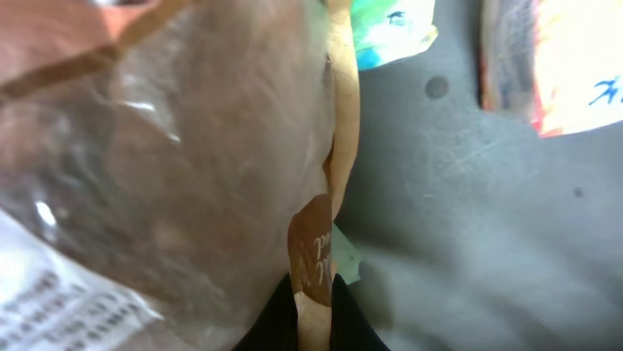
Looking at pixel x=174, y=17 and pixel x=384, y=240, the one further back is pixel x=384, y=240.
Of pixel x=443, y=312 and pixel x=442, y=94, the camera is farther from pixel x=443, y=312.
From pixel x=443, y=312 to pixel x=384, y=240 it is 0.043 m.
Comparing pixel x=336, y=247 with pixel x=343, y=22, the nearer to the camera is pixel x=343, y=22.
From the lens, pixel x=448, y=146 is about 0.107 m away.
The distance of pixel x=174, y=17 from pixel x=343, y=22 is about 0.049 m.
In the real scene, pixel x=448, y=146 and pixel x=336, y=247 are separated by 0.055 m, point to point.
